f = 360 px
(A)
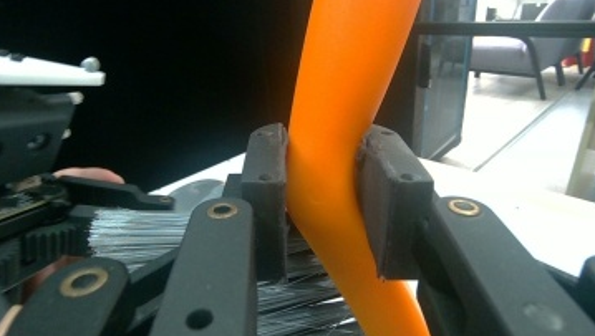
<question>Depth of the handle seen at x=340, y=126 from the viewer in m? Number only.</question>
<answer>0.09</answer>
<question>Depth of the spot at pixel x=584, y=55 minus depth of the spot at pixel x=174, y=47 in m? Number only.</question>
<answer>2.18</answer>
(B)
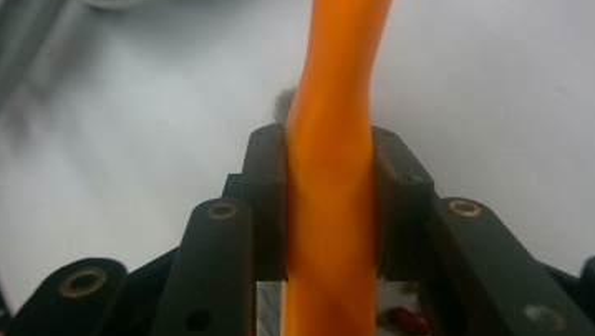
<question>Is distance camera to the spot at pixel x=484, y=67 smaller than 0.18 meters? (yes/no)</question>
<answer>Yes</answer>
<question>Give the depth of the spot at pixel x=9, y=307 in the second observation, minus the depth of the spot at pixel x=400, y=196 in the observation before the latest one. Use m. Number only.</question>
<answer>0.15</answer>
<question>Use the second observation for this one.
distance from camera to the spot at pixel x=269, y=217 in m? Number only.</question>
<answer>0.08</answer>
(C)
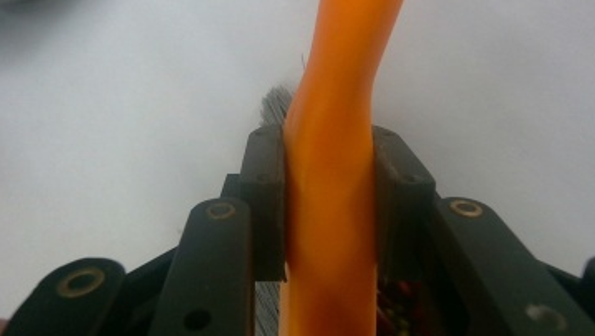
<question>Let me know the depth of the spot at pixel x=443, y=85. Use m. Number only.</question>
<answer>0.13</answer>
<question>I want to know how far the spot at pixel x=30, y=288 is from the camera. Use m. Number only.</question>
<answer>0.20</answer>
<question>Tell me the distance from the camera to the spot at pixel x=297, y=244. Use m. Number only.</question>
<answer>0.08</answer>
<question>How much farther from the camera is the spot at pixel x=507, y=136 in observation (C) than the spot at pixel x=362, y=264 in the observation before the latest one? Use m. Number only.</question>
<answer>0.04</answer>
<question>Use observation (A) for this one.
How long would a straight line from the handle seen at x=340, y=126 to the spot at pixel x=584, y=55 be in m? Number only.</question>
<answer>4.30</answer>
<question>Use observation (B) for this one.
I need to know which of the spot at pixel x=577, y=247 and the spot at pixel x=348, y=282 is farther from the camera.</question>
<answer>spot at pixel x=577, y=247</answer>
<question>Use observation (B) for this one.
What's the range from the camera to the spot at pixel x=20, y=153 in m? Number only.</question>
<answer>0.22</answer>
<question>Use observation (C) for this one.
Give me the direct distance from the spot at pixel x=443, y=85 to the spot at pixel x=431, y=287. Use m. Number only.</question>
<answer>0.08</answer>
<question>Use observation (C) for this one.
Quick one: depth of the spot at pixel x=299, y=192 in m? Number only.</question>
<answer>0.08</answer>
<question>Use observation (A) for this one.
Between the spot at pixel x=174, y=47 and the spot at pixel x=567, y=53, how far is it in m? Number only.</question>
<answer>3.52</answer>
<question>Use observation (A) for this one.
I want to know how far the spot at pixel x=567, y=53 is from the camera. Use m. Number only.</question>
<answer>3.18</answer>
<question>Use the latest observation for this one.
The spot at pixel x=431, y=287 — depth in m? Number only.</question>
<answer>0.07</answer>
